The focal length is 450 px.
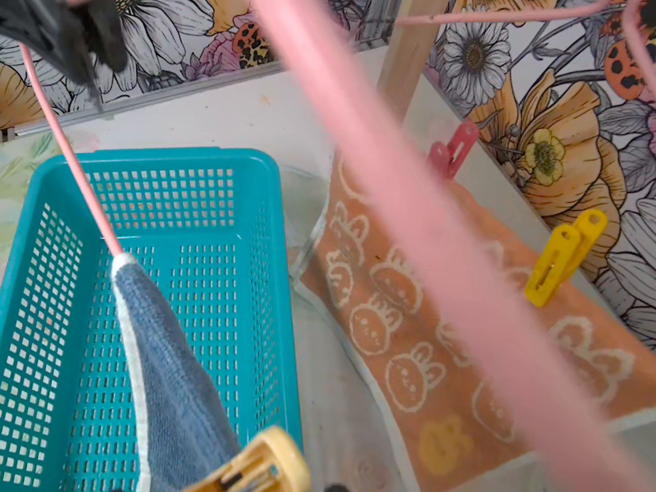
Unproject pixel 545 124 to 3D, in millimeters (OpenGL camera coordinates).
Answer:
(243, 133, -605)

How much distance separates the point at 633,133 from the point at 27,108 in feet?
2.514

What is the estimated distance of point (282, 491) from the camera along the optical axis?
9.4 centimetres

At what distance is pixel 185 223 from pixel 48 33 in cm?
45.2

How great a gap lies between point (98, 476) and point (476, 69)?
653 mm

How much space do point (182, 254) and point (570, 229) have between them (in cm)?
38.4

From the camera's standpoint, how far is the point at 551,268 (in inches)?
10.83

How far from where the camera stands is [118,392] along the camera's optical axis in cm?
41.6

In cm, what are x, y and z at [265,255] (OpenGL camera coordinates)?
(-6.5, -0.9, -43.7)

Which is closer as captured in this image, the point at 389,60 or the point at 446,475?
the point at 389,60

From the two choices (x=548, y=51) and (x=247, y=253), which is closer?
(x=247, y=253)

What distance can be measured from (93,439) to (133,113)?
1.405 feet

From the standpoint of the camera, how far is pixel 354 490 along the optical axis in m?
0.427

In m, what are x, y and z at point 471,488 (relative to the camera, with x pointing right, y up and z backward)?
(0.103, -0.174, -0.379)

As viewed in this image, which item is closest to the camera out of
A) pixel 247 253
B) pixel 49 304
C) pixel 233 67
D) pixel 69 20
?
pixel 69 20

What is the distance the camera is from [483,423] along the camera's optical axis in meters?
0.373

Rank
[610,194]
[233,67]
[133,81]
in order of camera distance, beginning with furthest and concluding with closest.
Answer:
[233,67] → [133,81] → [610,194]

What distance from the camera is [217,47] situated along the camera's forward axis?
69.1cm

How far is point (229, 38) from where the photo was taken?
0.686 meters

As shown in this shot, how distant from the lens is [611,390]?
28.0cm

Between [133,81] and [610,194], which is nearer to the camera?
[610,194]

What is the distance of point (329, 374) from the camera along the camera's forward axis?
47.6 cm

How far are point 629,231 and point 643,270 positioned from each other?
41 mm
